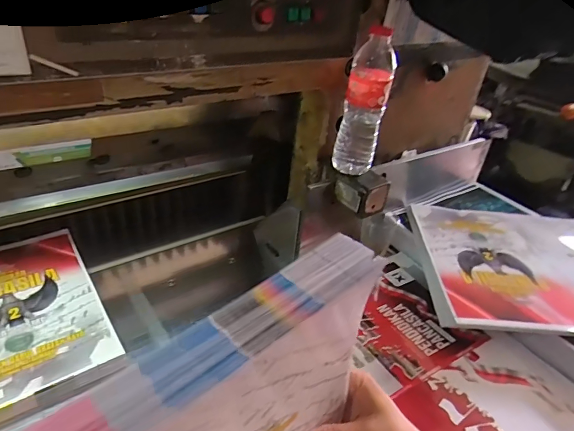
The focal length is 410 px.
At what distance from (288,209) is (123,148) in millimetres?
286

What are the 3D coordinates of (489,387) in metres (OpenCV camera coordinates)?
(0.275, 0.233, 0.562)

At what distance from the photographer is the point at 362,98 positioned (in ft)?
2.00

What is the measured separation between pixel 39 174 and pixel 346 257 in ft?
1.51

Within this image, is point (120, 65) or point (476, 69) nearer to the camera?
point (120, 65)

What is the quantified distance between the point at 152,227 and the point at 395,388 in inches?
21.64

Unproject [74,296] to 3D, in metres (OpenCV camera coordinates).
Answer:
(-0.321, 0.122, 0.625)

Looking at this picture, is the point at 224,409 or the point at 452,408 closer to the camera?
the point at 224,409

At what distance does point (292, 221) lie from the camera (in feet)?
2.35

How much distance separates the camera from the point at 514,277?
664 mm

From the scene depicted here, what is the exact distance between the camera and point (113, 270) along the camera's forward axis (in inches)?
33.09

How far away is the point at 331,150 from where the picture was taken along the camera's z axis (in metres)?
0.68

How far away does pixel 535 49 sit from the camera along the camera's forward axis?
51.2 centimetres

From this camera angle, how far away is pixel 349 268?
11.36 inches

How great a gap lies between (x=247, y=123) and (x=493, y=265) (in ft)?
1.56

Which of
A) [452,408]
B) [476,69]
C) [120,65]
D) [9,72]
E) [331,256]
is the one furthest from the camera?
[476,69]

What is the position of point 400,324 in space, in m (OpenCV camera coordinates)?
(0.182, 0.174, 0.662)

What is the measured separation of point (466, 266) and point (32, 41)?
659 mm

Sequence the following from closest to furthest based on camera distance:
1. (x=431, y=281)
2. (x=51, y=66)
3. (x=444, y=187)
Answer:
(x=51, y=66)
(x=431, y=281)
(x=444, y=187)

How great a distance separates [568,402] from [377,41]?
1.814 feet

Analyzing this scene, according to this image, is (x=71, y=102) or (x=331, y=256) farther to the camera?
(x=71, y=102)

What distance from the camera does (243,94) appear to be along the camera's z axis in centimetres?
54.9

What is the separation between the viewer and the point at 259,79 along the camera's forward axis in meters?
0.54
